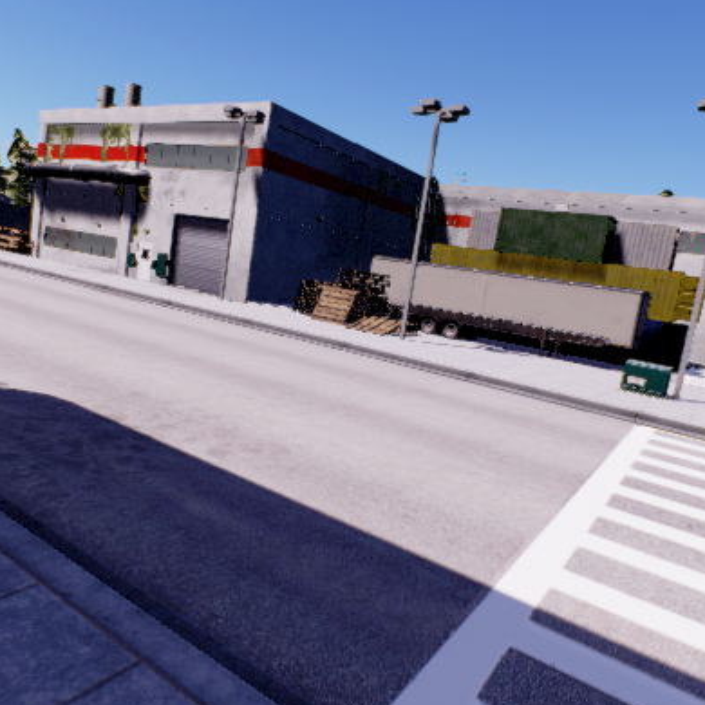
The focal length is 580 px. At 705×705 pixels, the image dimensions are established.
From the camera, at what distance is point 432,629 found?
5.24 m

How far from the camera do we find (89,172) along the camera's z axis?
38.2 metres

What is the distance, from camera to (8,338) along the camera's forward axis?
14461mm

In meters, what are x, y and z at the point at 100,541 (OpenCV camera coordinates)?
(-2.54, 1.89, 5.80)

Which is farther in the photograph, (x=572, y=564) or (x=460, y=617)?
(x=572, y=564)

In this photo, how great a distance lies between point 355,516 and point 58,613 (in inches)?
149

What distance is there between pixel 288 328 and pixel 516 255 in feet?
60.8

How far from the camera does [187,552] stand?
5865mm

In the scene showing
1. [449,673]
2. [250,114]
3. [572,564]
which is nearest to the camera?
[449,673]

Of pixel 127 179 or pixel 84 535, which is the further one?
pixel 127 179

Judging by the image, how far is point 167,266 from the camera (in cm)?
3628

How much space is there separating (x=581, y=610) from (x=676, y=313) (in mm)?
29851

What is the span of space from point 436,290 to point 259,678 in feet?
100

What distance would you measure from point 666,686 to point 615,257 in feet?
111

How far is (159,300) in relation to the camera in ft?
89.2

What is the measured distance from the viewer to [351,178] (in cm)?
3899

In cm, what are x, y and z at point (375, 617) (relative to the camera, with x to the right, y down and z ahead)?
(20, 239, 529)

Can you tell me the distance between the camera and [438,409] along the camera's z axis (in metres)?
14.1

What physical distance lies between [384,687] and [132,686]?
6.01 ft

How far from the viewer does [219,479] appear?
7.80 meters

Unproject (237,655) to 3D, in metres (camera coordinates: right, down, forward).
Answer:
(-0.87, 2.28, 4.41)

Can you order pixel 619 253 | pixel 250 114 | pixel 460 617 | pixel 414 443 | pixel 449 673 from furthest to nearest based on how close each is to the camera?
pixel 619 253 → pixel 250 114 → pixel 414 443 → pixel 460 617 → pixel 449 673

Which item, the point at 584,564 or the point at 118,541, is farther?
the point at 584,564
